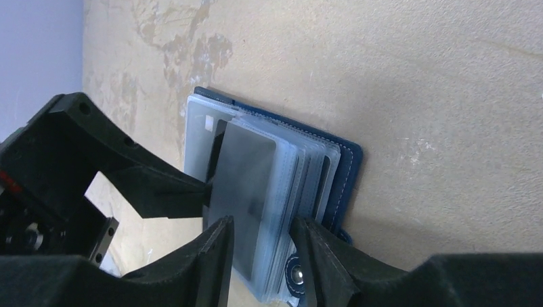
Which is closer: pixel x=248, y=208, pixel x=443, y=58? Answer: pixel x=443, y=58
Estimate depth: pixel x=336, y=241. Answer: around 101 millimeters
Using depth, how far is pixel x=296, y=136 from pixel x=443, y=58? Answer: around 73 millimeters
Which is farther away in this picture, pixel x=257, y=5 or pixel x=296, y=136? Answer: pixel x=257, y=5
